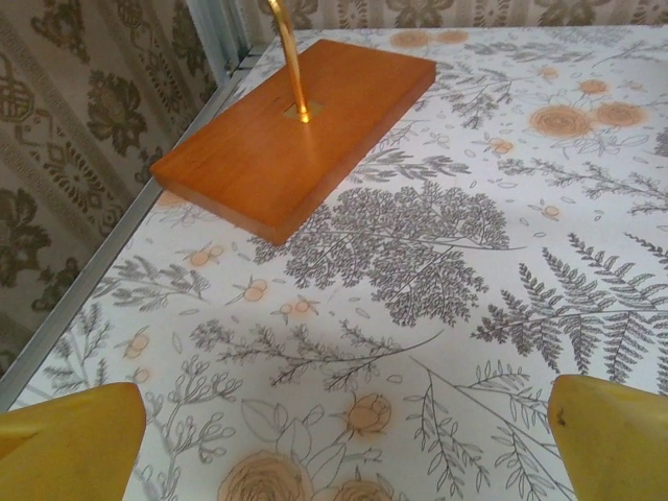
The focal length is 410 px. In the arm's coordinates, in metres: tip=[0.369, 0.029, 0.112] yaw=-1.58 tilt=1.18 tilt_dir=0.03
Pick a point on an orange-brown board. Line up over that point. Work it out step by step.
Orange-brown board: at (355, 94)
Spot straight below the gripper: (369, 488)
Gap right in the picture ≈ 0.006 m (measured parallel to the ground, though from here the point appears left of the landing spot)
Gap up in the picture ≈ 0.267 m
Picture right, in the arm's axes = (cos(yaw), sin(yaw)) = (cos(-1.58), sin(-1.58)) = (-0.009, -1.000)
Picture up, in the arm's axes = (-sin(yaw), cos(yaw)) = (1.000, -0.009)
Move = gap right × picture right + gap up × picture up = 0.006 × (-0.009, -1.000) + 0.267 × (1.000, -0.009) = (0.267, -0.008) m
New position = tip + move = (0.369, 0.029) + (0.267, -0.008) = (0.636, 0.021) m
Distance to move = √(0.267² + (-0.008)²) = 0.267 m
Lined up before moving (within 0.02 m)? 0.267 ≥ 0.02, so no
